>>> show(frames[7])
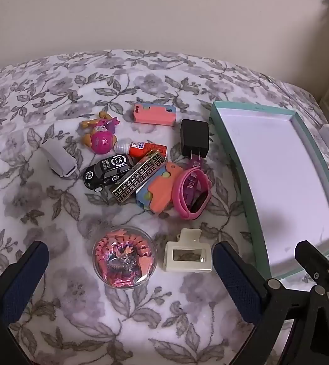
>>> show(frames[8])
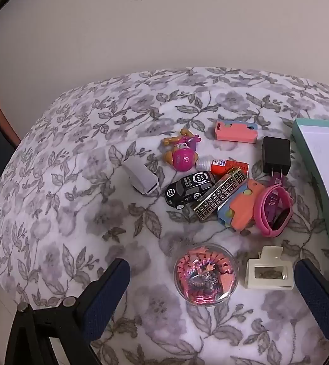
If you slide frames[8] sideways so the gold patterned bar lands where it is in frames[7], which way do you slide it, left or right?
left
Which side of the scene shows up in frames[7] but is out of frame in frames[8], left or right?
right
